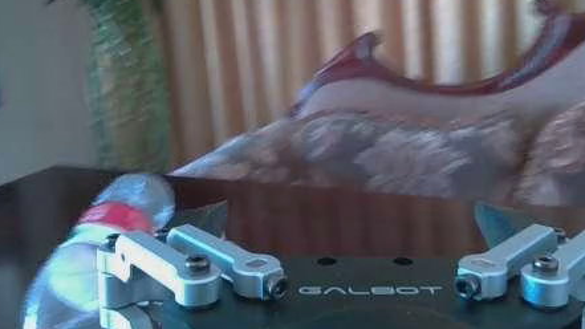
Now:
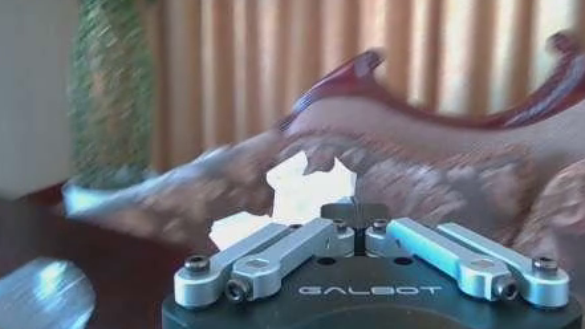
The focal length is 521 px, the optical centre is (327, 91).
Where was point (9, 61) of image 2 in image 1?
[25, 82]
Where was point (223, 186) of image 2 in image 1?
[247, 167]
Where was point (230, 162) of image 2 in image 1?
[250, 147]
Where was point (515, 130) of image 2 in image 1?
[509, 91]
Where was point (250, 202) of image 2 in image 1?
[273, 178]
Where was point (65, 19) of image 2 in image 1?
[73, 37]
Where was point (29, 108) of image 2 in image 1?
[48, 125]
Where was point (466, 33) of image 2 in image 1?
[455, 10]
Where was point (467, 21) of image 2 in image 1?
out of view
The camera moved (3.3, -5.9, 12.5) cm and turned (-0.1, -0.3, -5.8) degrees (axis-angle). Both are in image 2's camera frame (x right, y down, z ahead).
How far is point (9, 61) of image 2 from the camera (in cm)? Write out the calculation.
Same point in image 1: (25, 82)
Lens distortion: small
With the camera's turn undone = (25, 82) rotated by (0.1, 0.3, 5.8) degrees = (31, 51)
Disparity in x = 31 − 9 = 22 px
Pixels from centre = 31 − 327 = -296 px
Depth = (focal length × move right − pixels from centre × move ahead) / disparity = (521 × 3.3 − (-296) × 12.5) / 22 = (1719.3 − (-3700)) / 22 = 5419.3 / 22 = 246.3 cm
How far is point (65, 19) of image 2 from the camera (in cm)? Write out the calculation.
Same point in image 1: (73, 37)
Lens distortion: small
With the camera's turn undone = (73, 37) rotated by (0.1, 0.3, 5.8) degrees = (83, 11)
Disparity in x = 83 − 65 = 18 px
Pixels from centre = 83 − 327 = -244 px
Depth = (focal length × move right − pixels from centre × move ahead) / disparity = (521 × 3.3 − (-244) × 12.5) / 18 = (1719.3 − (-3050)) / 18 = 4769.3 / 18 = 265.0 cm
